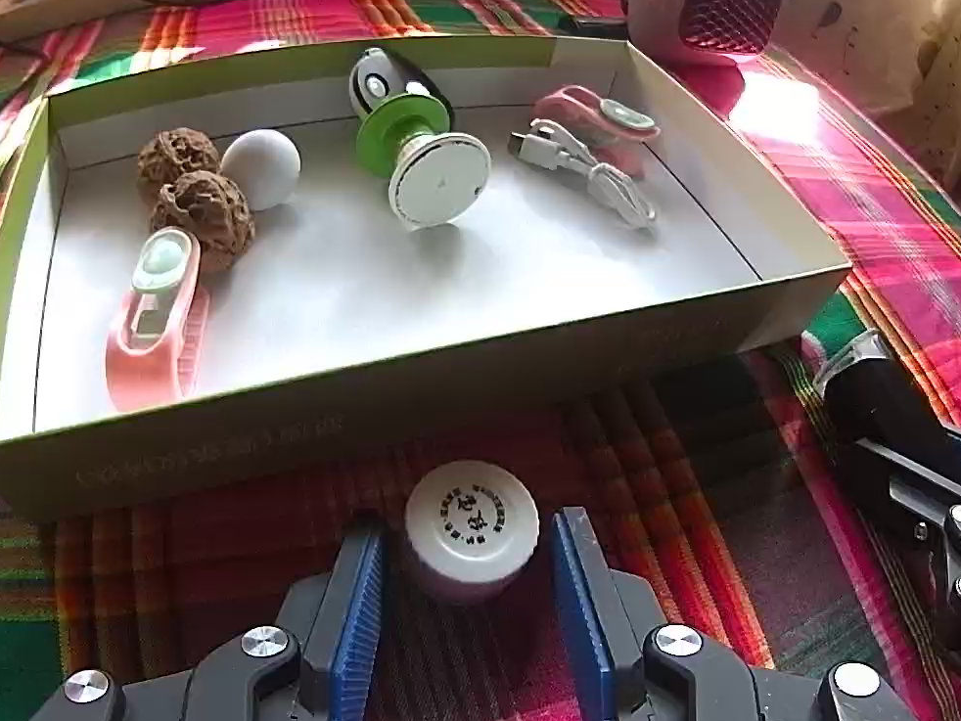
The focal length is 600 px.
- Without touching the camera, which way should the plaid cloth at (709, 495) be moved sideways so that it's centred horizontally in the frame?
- Left.
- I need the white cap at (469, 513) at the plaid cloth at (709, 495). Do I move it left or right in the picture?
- Right.
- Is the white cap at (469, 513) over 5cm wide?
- Nope.
